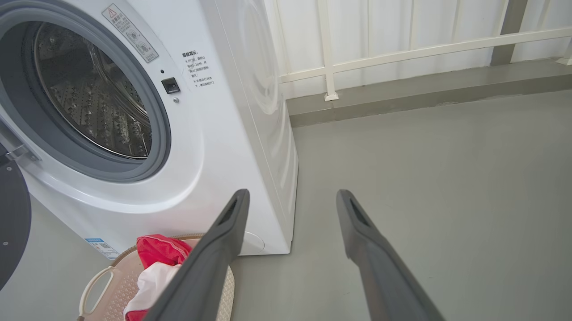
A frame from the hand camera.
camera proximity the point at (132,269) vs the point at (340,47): the point at (132,269)
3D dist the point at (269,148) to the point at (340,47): 34.2 in
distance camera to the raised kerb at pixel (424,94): 38.8 in
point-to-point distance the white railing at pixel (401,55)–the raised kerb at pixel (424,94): 8.9 in
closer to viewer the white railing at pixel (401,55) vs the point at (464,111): the point at (464,111)
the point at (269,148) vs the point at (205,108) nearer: the point at (205,108)
